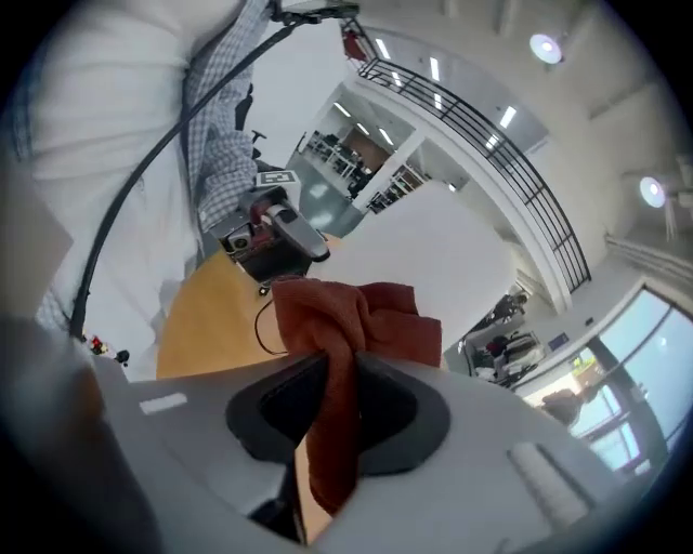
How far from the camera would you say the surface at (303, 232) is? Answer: 18.6 cm, roughly.
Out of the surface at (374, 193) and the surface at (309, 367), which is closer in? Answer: Closer: the surface at (309, 367)
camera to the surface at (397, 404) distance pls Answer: Maybe 6.4 cm.
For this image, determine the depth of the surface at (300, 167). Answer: The surface at (300, 167) sits about 350.5 cm away.
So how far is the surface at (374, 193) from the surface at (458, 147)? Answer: Straight line: 210.9 cm.
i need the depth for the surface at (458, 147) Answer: I'd estimate 237.2 cm.
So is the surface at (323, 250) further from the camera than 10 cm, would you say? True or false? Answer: true
